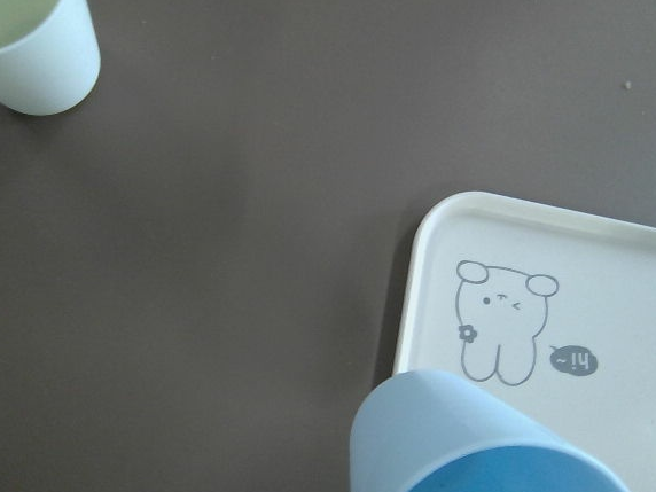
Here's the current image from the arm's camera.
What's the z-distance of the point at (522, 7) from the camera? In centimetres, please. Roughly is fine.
33 centimetres
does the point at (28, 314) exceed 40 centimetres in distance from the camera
No
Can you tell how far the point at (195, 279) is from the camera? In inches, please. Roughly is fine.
11 inches
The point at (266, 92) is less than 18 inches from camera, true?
Yes
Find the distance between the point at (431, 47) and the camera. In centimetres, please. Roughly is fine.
31 centimetres
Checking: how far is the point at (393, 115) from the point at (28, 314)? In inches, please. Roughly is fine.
9 inches
